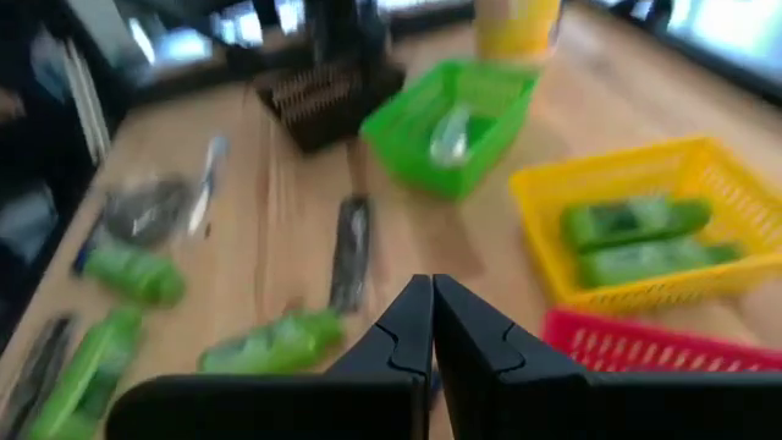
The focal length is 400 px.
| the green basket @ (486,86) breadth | 16.0 centimetres. |
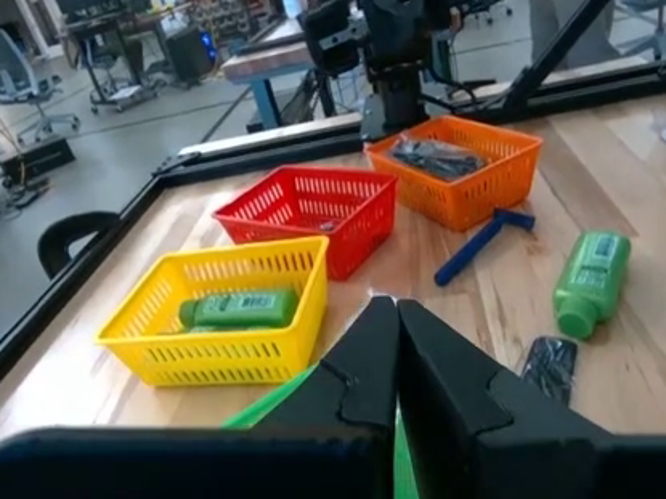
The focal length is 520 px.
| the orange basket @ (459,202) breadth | 16.7 centimetres. |
